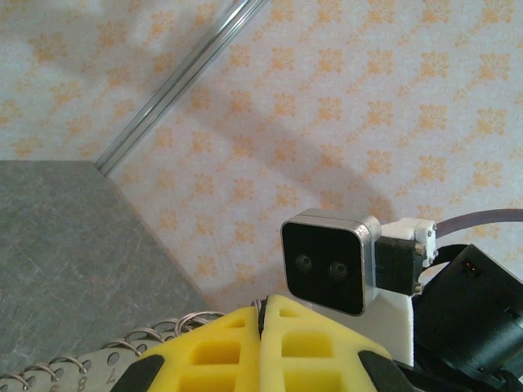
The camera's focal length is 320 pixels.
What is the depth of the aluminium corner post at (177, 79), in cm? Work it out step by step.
Real span: about 4.3 cm
Edges: (171, 74), (186, 88)
Apparent span = sqrt((186 - 171)^2 + (88 - 74)^2) = 21 px
Depth = focal length * real span / apparent span = 320 * 4.3 / 21 = 65.5 cm
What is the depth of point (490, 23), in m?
0.554
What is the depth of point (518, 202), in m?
0.571
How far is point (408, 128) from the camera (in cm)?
60.6
